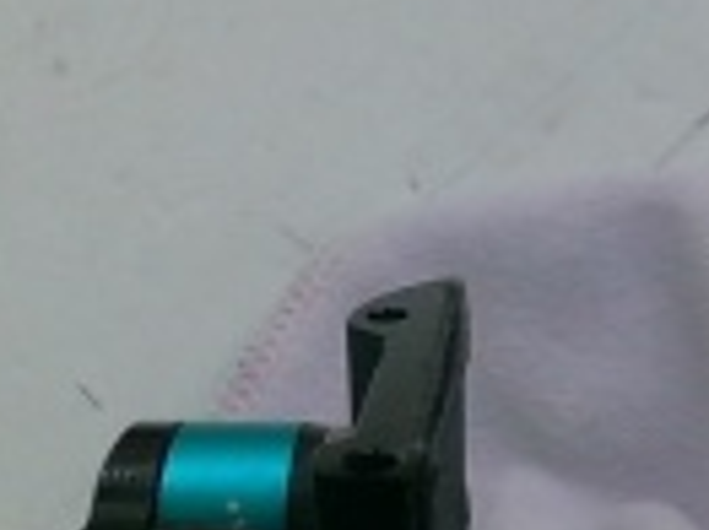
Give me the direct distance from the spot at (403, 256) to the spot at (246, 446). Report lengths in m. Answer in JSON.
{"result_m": 0.108}
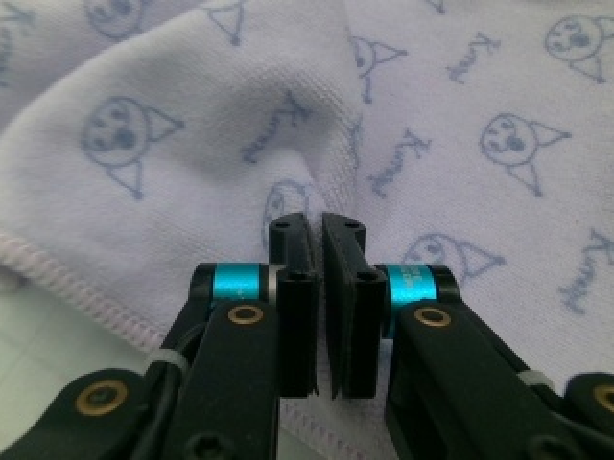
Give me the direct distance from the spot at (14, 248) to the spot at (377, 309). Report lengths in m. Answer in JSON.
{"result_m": 0.080}
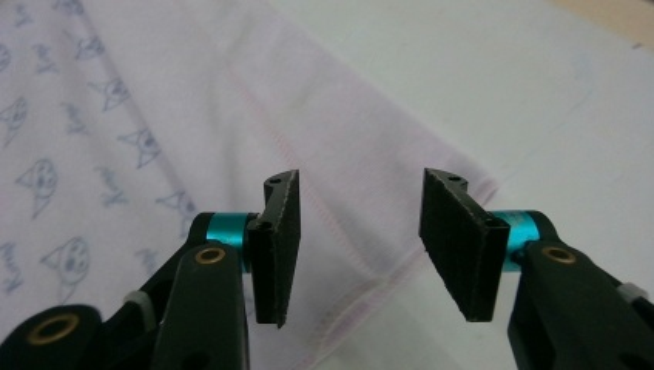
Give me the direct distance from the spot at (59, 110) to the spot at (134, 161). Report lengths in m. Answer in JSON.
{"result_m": 0.072}
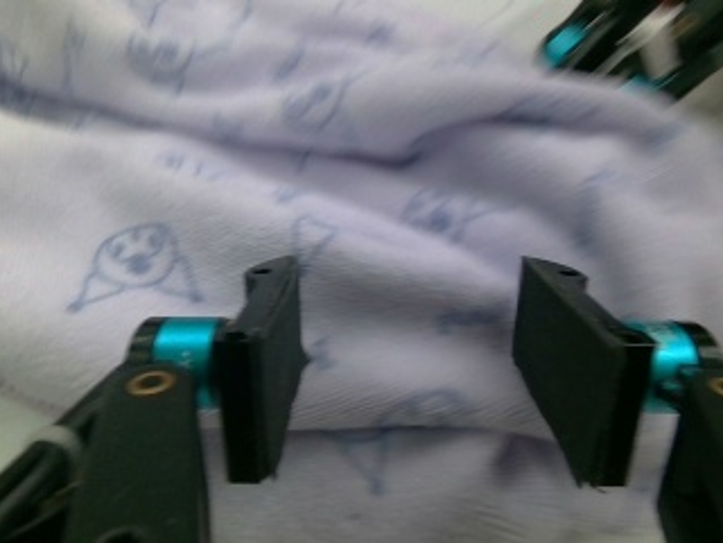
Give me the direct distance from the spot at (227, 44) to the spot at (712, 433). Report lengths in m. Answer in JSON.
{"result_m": 0.190}
